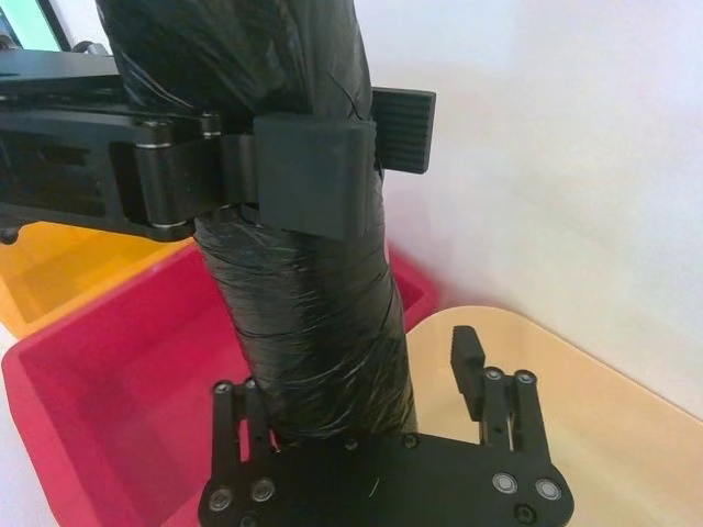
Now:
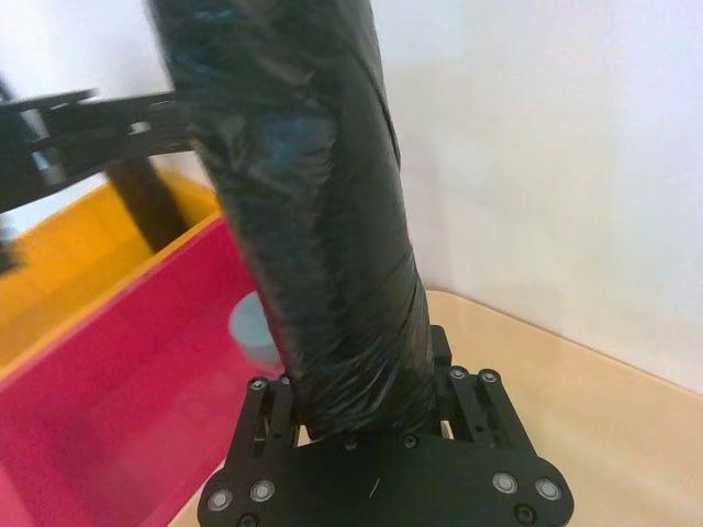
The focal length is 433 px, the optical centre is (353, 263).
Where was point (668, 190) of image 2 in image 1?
out of view
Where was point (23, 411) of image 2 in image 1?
[64, 358]
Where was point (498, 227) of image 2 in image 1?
[599, 262]
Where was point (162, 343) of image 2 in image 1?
[201, 310]
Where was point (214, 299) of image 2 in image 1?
hidden
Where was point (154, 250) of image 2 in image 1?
hidden
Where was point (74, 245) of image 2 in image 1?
hidden
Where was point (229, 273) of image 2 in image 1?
hidden
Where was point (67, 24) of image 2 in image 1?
out of view
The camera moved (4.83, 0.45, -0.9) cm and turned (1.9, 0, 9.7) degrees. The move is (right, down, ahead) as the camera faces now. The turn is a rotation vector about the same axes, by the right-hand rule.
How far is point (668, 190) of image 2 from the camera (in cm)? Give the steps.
In image 1: out of view, so can't triangulate
Estimated depth ≈ 16.1 cm
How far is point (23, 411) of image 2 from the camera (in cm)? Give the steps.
In image 1: (64, 358)
Lens distortion: small
With the camera's turn undone = (64, 358) rotated by (-1.9, 0, -9.7) degrees = (83, 421)
Shift in x = 83 - 23 = 60 px
Pixels from centre = 83 - 353 = -270 px
Depth = (focal length × move right - pixels from centre × move ahead) / shift = (433 × 4.83 - (-270) × (-0.9)) / 60 = (2091.39 - 243) / 60 = 1848.39 / 60 = 30.8 cm
